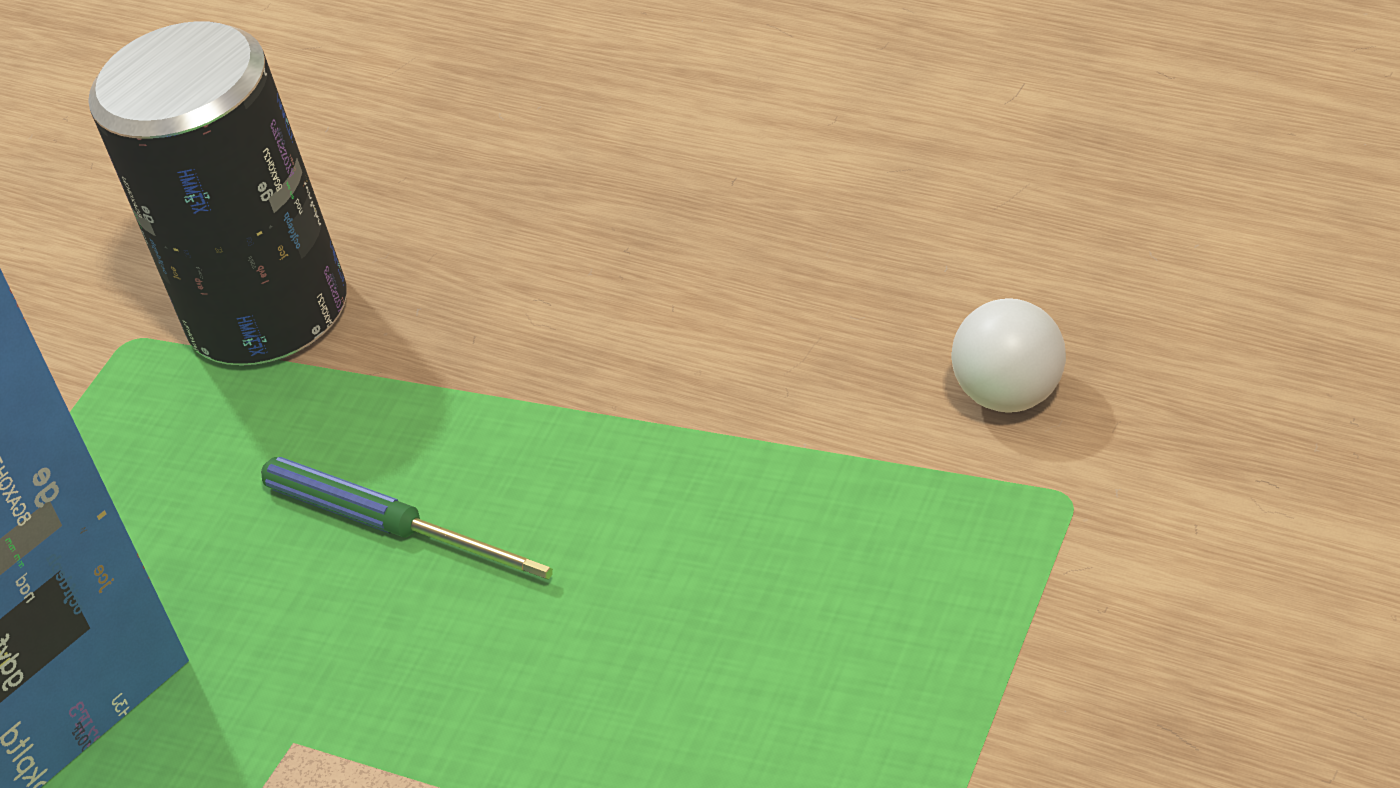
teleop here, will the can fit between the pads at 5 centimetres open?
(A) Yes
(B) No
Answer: B
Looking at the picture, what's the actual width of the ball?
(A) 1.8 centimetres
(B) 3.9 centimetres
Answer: B
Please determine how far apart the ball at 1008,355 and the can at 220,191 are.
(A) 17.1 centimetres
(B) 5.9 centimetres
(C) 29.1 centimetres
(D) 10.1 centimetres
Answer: C
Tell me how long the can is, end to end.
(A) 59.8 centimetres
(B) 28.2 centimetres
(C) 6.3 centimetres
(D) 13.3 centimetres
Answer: D
